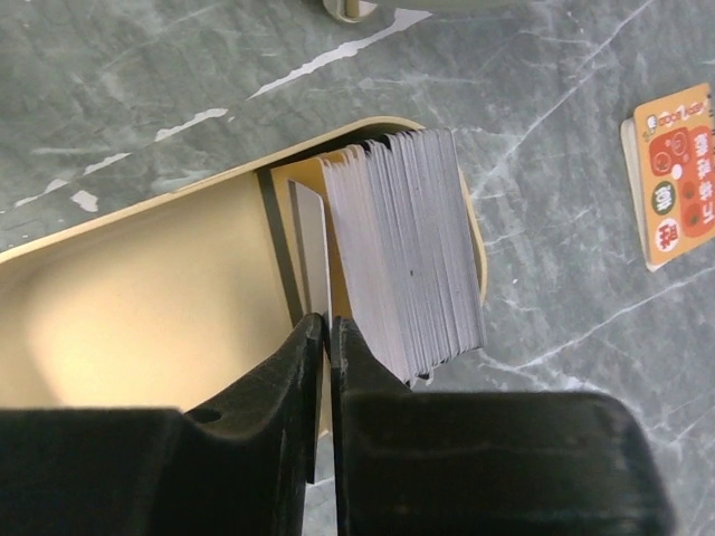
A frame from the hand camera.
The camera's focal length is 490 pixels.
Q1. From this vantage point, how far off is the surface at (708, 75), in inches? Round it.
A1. 13 inches or so.

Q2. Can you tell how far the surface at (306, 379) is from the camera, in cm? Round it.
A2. The surface at (306, 379) sits about 10 centimeters away.

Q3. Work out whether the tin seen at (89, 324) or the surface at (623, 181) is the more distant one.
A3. Looks like the surface at (623, 181).

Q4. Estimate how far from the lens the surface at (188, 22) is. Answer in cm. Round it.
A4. Maybe 18 centimeters.

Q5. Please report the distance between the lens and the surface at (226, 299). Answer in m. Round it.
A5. Maybe 0.20 meters.

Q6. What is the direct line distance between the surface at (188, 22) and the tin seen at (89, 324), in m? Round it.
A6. Best guess: 0.12 meters.

